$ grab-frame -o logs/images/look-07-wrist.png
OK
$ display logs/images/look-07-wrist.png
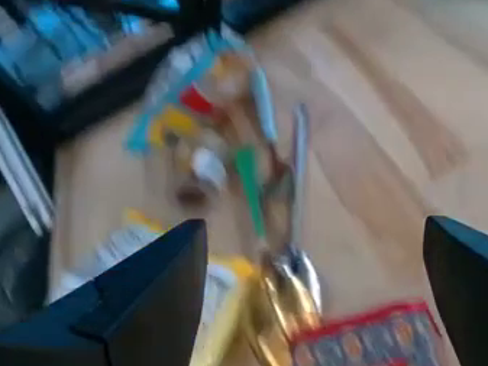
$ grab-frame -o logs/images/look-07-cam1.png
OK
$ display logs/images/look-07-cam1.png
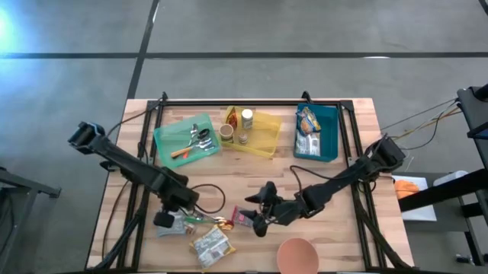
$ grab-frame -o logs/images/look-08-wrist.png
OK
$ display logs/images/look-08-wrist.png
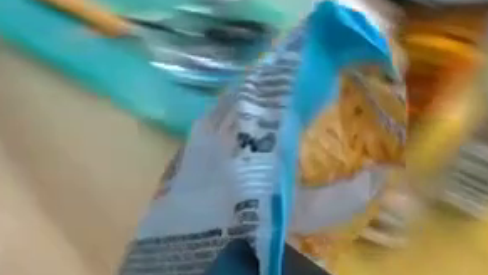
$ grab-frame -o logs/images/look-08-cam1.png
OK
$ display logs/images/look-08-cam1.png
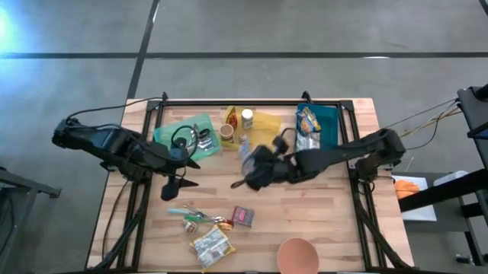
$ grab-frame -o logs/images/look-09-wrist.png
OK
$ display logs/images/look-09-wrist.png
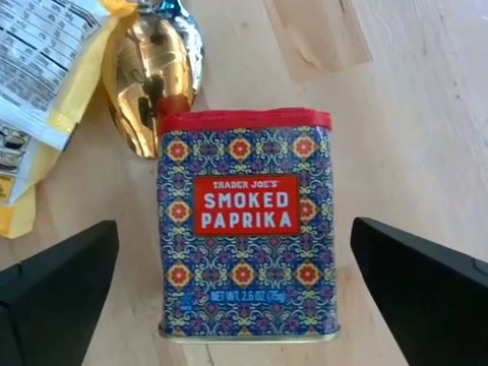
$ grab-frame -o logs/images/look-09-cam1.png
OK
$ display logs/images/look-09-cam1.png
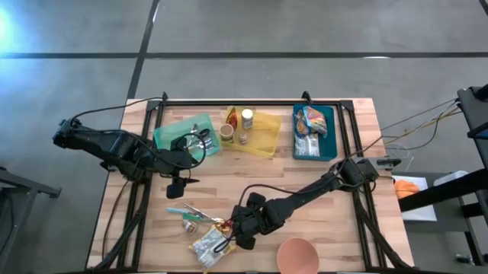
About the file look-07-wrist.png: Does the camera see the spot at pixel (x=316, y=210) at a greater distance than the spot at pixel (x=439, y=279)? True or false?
true
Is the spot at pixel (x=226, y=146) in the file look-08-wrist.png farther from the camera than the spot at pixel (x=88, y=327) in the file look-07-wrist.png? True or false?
true
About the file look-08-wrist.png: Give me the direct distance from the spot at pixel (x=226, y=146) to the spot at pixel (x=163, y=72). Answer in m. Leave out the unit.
0.309
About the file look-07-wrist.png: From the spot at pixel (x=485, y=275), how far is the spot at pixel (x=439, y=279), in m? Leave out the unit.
0.026
